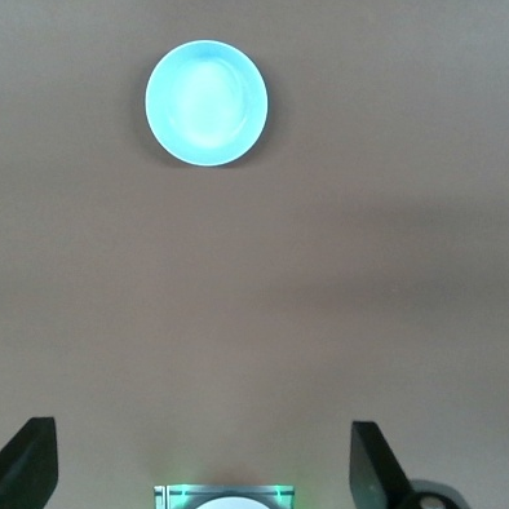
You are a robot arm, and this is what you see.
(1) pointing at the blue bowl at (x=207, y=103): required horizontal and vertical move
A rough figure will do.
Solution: Left 23 millimeters, then up 170 millimeters
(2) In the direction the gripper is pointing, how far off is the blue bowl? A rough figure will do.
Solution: Roughly 391 millimeters
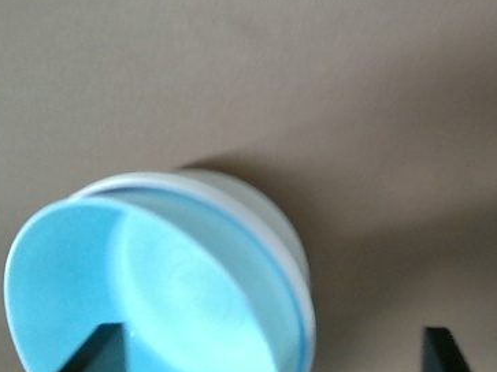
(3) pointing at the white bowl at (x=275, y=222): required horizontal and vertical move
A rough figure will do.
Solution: Left 5 millimeters, then up 20 millimeters
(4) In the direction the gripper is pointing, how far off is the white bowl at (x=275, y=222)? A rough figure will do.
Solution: Roughly 65 millimeters
